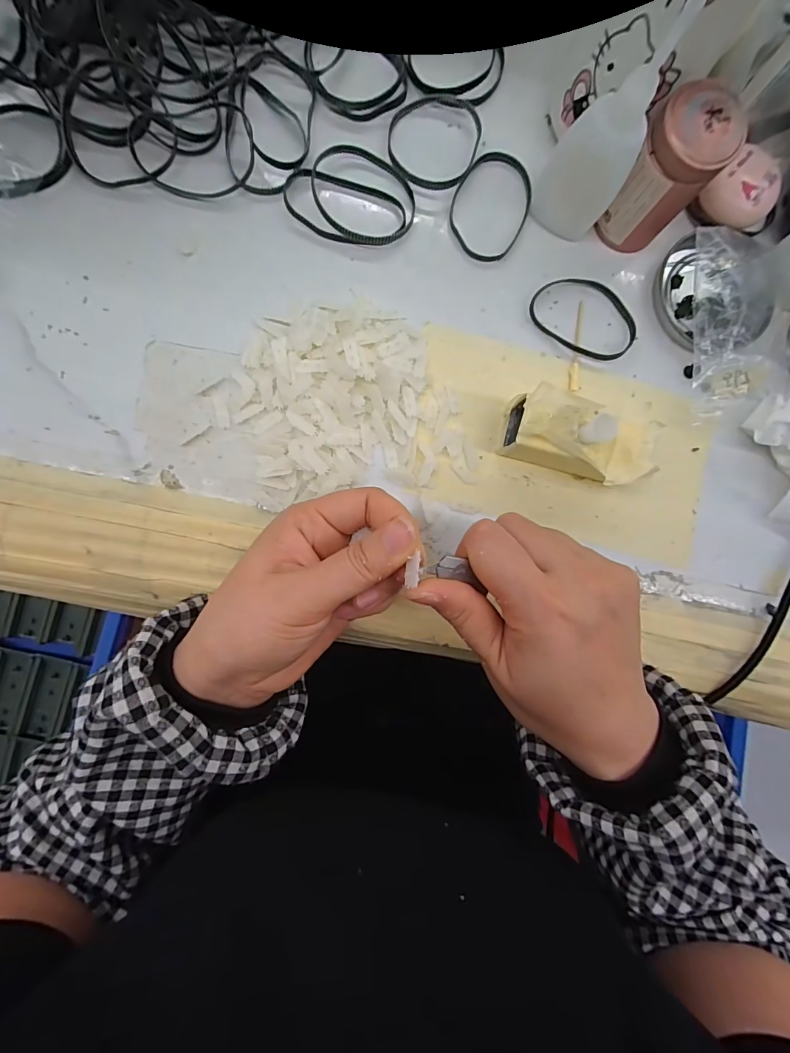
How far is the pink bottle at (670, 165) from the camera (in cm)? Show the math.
Endpoints: (733, 95), (597, 235)
Actual size ≈ 11.3 cm
Apparent size = sqrt((733 - 597)^2 + (235 - 95)^2) = 195 px
Focal length ≈ 410 px
Depth = focal length * actual size / apparent size = 410 * 11.3 / 195 = 23.8 cm
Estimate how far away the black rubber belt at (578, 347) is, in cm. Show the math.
Endpoints: (530, 320), (634, 320)
Actual size ≈ 6.6 cm
Apparent size = 634 - 530 = 104 px
Depth = focal length * actual size / apparent size = 410 * 6.6 / 104 = 26.0 cm
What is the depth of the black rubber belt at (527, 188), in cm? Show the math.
Endpoints: (489, 151), (489, 264)
Actual size ≈ 7.1 cm
Apparent size = 264 - 151 = 113 px
Depth = focal length * actual size / apparent size = 410 * 7.1 / 113 = 25.8 cm
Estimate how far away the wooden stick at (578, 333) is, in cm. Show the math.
Endpoints: (579, 301), (573, 392)
Actual size ≈ 5.9 cm
Apparent size = sqrt((579 - 573)^2 + (392 - 301)^2) = 91 px
Depth = focal length * actual size / apparent size = 410 * 5.9 / 91 = 26.6 cm
